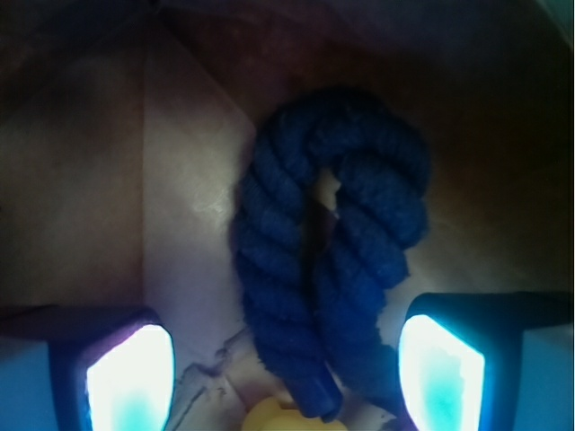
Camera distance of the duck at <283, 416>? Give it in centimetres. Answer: The duck at <283, 416> sits about 8.1 cm away.
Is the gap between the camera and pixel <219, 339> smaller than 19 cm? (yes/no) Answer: Yes
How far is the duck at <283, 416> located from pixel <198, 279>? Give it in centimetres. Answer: Somewhere around 4.6 cm.
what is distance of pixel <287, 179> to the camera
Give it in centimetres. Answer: The depth is 7.1 cm.
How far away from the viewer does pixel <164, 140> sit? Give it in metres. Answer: About 0.080 m.
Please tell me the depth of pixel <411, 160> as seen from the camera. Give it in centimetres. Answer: That's 6.2 cm.
